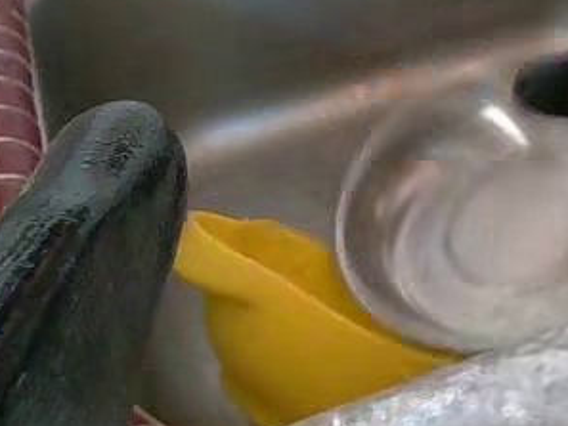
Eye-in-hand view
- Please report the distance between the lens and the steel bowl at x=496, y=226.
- 41 centimetres
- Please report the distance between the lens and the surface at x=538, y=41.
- 50 centimetres
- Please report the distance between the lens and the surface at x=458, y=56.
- 49 centimetres
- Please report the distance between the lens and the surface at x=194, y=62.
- 43 centimetres
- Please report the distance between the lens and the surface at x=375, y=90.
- 48 centimetres
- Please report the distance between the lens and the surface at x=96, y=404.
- 8 centimetres
